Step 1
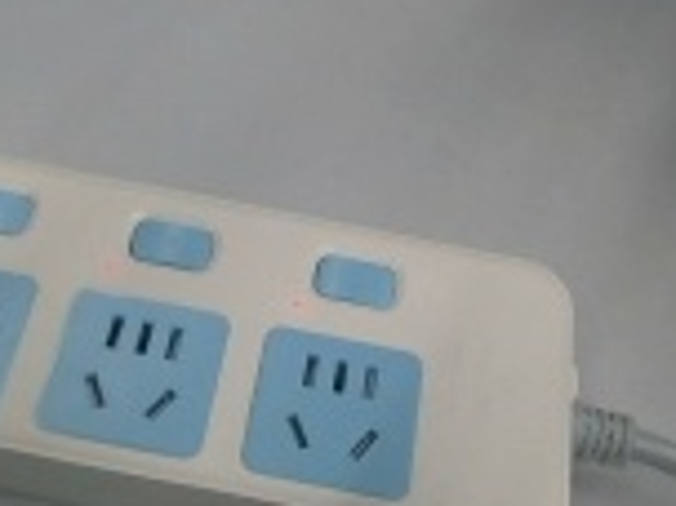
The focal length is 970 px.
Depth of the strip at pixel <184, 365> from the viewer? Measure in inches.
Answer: about 7.8 inches
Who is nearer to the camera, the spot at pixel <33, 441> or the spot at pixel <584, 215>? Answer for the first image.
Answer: the spot at pixel <33, 441>
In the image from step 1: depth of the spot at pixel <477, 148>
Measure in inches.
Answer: about 11.2 inches
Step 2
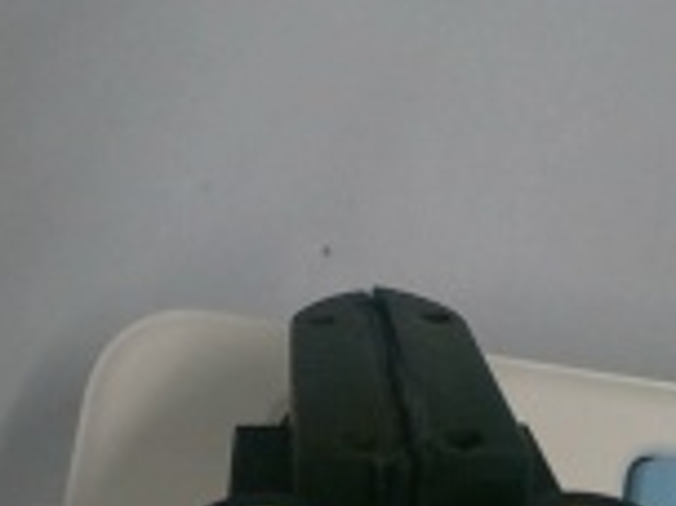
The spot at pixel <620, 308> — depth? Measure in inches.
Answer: about 6.2 inches
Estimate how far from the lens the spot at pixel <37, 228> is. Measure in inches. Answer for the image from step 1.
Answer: about 8.5 inches
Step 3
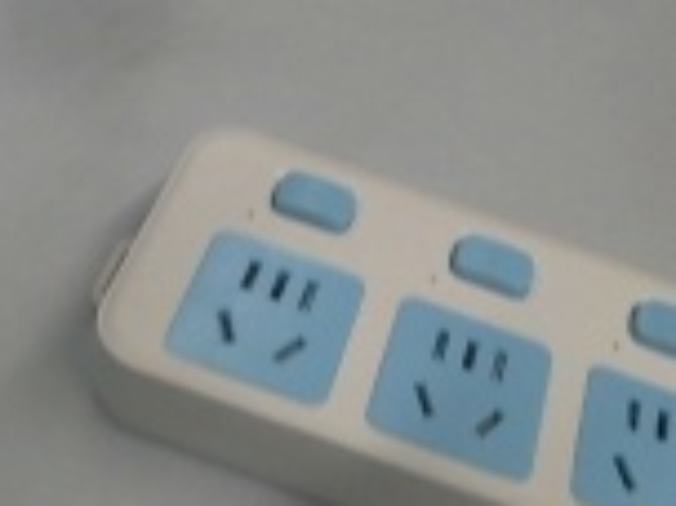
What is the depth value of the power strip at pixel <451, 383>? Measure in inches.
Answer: about 7.7 inches
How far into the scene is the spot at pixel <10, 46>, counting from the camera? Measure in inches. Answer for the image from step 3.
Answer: about 10.7 inches
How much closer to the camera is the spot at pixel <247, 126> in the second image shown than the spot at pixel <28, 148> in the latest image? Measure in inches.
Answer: 3.7 inches
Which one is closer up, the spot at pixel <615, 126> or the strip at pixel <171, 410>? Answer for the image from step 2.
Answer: the strip at pixel <171, 410>
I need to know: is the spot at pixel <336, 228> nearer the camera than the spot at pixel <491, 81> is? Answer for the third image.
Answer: yes
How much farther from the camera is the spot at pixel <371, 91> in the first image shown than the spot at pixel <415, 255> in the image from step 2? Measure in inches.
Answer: 5.4 inches
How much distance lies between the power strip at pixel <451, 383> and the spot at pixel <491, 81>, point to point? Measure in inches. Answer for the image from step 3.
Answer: about 5.4 inches
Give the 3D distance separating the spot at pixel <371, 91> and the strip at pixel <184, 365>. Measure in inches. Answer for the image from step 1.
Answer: about 4.9 inches
